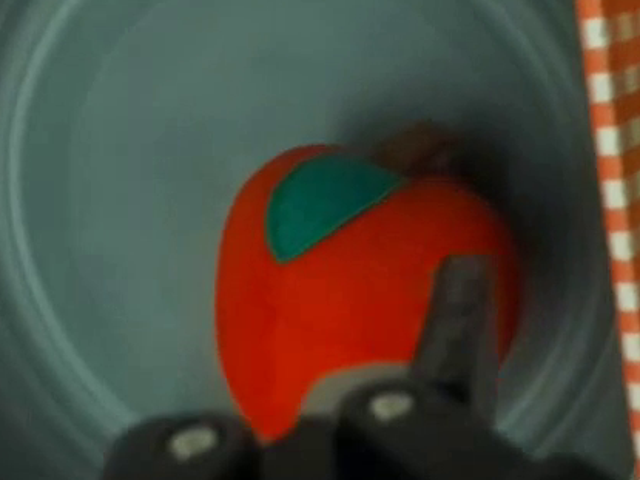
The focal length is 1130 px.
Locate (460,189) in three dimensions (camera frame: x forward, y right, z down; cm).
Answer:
(28.5, 3.5, -1.3)

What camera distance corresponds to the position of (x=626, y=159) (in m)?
0.219

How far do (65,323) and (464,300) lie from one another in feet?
0.881

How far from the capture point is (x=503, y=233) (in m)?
0.283

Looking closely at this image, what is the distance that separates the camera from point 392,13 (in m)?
0.323

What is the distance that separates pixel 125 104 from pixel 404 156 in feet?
0.346

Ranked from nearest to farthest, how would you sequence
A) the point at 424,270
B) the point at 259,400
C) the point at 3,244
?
the point at 424,270, the point at 259,400, the point at 3,244

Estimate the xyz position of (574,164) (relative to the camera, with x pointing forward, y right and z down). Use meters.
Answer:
(0.313, 0.071, -0.021)

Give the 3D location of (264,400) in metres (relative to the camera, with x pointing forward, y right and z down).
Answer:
(0.290, -0.012, 0.039)

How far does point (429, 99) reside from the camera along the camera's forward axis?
0.326 meters

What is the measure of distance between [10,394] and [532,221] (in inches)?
7.01

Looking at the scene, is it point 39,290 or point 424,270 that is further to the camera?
point 39,290

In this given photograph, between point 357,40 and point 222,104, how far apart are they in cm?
4.7

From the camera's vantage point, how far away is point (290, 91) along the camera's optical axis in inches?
13.46

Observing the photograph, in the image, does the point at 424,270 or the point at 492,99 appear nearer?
the point at 424,270

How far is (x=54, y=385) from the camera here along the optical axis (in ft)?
1.296

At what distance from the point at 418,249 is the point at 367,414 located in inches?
6.11

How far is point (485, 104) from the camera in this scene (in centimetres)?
32.0

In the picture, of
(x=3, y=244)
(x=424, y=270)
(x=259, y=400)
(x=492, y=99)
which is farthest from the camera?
(x=3, y=244)

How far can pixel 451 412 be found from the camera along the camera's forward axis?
11.7cm

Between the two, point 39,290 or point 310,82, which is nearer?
point 310,82

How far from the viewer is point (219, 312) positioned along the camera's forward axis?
0.301 meters
